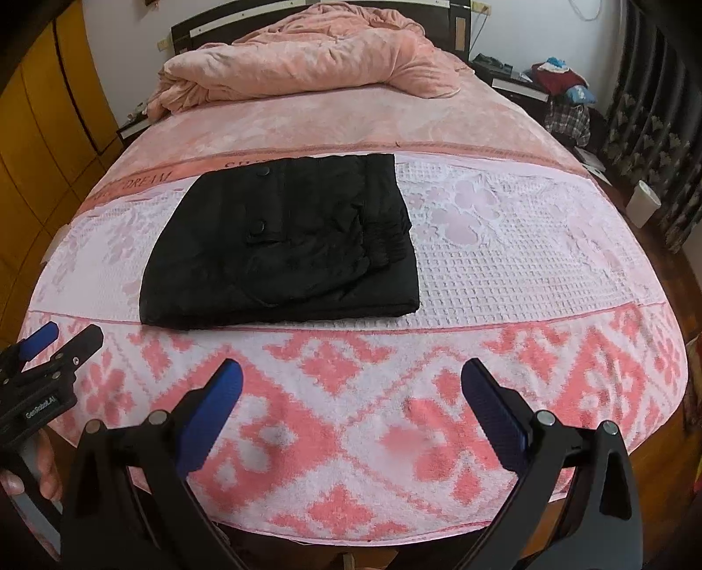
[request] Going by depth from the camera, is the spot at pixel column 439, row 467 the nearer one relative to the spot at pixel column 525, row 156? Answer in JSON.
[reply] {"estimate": true}
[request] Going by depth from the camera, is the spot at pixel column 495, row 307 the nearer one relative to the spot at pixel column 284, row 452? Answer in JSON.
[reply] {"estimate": false}
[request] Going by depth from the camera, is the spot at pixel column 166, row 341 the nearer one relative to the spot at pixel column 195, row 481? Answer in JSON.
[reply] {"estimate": false}
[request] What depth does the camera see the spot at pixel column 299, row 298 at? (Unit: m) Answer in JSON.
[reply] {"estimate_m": 0.257}
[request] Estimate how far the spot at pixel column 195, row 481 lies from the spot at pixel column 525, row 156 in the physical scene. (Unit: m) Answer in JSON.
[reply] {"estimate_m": 0.803}
